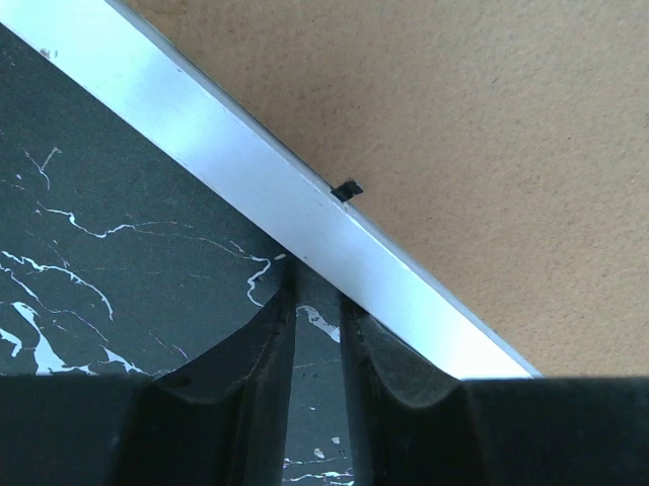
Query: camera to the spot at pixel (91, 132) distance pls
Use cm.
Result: Approximately 12.2 cm.
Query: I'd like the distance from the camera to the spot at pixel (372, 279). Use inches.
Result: Approximately 4.6 in.
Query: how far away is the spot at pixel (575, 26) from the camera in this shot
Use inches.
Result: Approximately 3.7 in.
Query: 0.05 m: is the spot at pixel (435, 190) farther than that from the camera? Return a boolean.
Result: True
